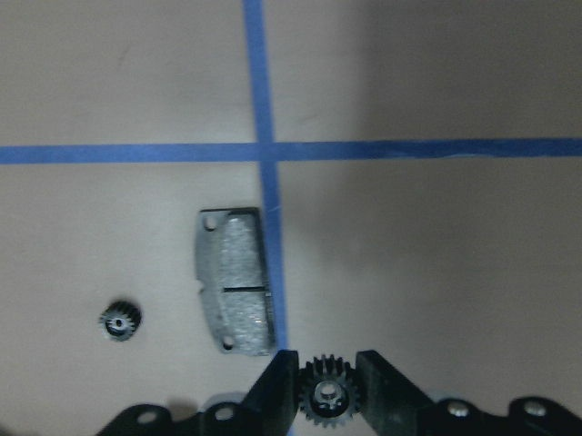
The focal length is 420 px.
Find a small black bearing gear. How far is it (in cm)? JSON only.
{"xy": [120, 322], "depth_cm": 24.8}
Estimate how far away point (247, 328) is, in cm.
24.2
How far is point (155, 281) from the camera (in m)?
0.25
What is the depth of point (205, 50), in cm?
21.3
